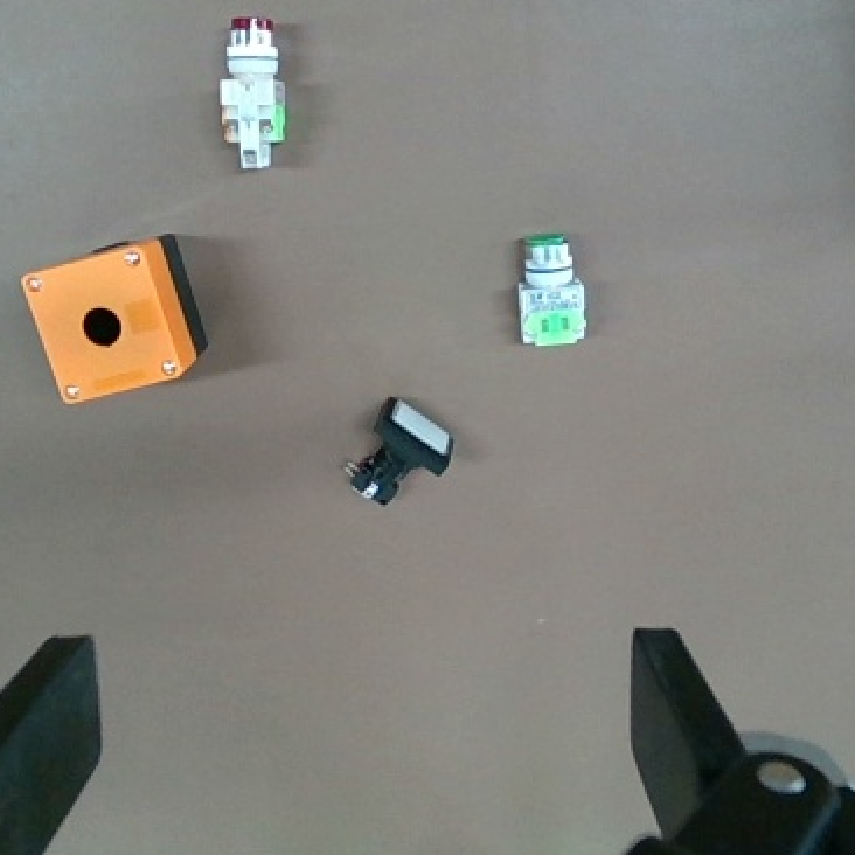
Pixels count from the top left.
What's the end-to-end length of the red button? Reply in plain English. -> I'd put the red button at 3.3 inches.
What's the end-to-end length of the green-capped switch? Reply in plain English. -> I'd put the green-capped switch at 2.6 inches.
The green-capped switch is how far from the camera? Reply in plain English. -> Looks like 21.0 inches.
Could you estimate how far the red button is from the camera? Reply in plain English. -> That's 19.8 inches.
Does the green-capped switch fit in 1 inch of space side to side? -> no
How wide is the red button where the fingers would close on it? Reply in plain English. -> The red button: about 1.5 inches.
